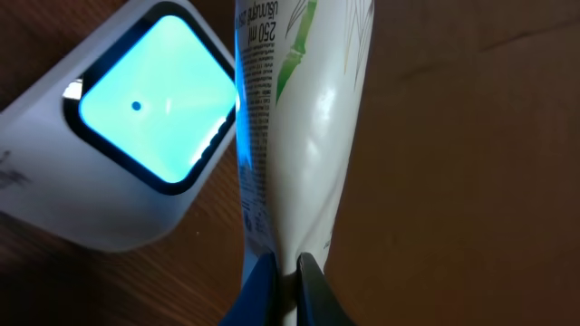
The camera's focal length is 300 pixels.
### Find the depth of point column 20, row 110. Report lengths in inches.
~4.2 in

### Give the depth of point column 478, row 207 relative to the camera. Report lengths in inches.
~11.0 in

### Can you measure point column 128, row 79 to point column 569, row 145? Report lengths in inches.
~11.8 in

